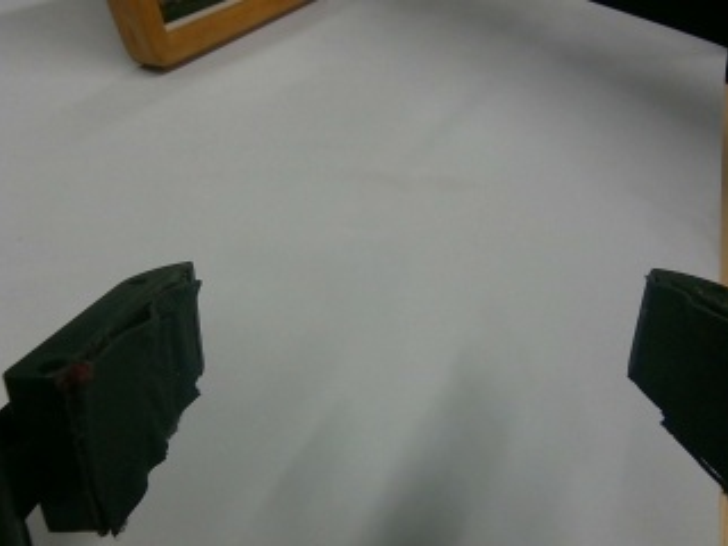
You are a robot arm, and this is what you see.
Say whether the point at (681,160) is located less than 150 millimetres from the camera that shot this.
no

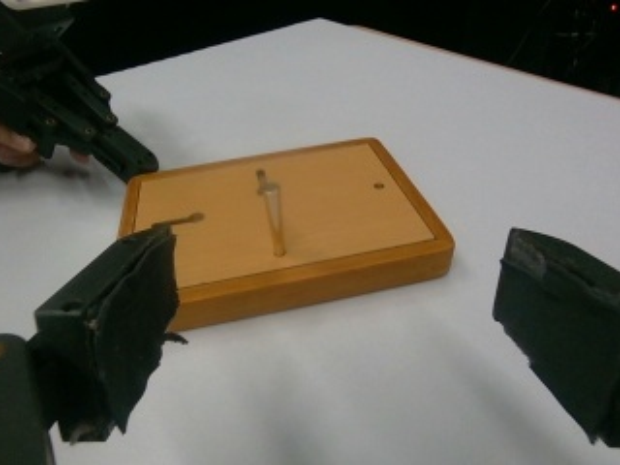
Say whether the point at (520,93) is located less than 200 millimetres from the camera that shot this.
no

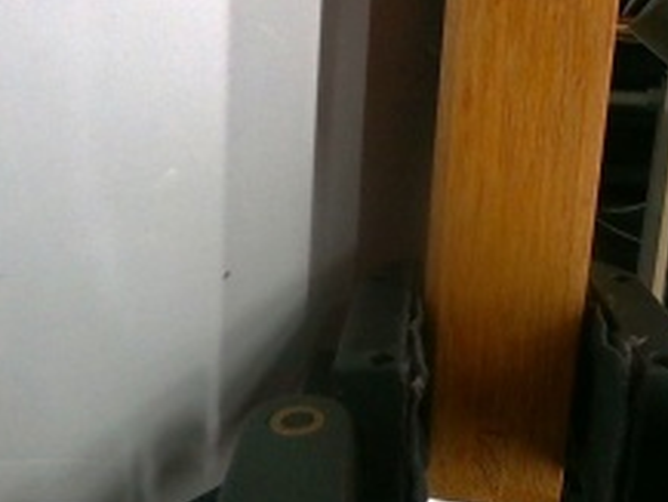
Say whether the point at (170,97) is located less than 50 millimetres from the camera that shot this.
no

